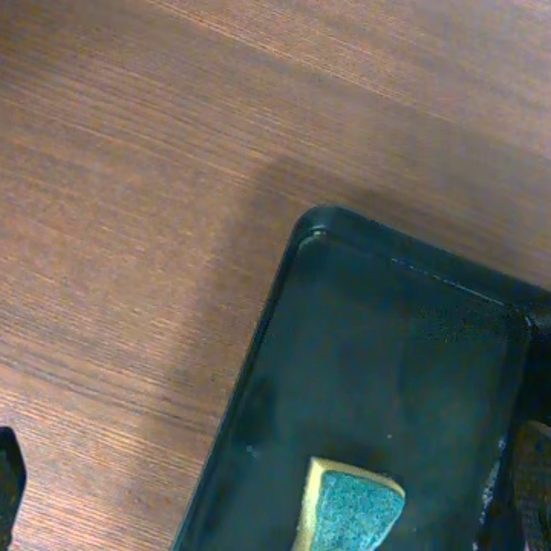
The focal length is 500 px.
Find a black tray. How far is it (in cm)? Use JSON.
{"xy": [410, 358], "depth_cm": 33.0}
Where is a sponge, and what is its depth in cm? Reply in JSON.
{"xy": [352, 498], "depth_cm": 28.2}
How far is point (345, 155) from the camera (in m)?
0.36
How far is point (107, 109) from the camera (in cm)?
34.4
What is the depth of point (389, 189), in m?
0.35
